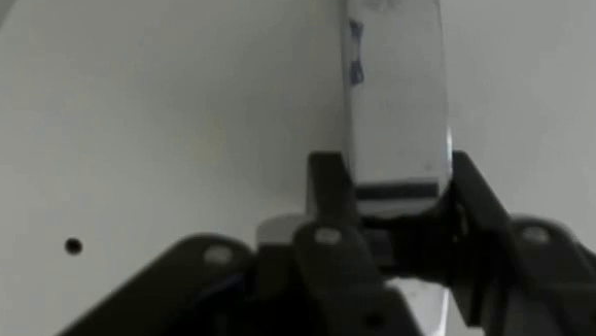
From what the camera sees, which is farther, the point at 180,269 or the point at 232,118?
the point at 232,118

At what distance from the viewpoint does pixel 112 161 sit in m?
0.185

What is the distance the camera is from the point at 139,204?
188 mm

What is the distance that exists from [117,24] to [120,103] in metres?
0.019

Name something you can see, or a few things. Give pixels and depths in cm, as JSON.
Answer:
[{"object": "shiny metal bar handle", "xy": [395, 56], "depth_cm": 16.6}]

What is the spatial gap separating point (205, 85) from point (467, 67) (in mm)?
64

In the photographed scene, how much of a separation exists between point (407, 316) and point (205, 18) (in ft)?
0.335

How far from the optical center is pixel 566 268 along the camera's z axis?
0.121 meters

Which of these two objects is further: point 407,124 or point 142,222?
point 142,222

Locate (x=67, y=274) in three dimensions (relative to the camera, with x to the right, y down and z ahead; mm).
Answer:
(-58, 27, 189)

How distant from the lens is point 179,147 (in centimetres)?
18.6

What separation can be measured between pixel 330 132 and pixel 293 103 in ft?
0.039

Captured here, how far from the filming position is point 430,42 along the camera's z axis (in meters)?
0.167

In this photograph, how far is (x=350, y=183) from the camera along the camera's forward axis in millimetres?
152

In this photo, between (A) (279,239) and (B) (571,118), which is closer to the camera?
(A) (279,239)

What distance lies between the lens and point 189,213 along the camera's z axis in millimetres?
190

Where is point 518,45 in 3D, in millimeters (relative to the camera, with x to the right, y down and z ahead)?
(53, -30, 185)

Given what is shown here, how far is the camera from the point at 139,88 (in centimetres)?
18.1
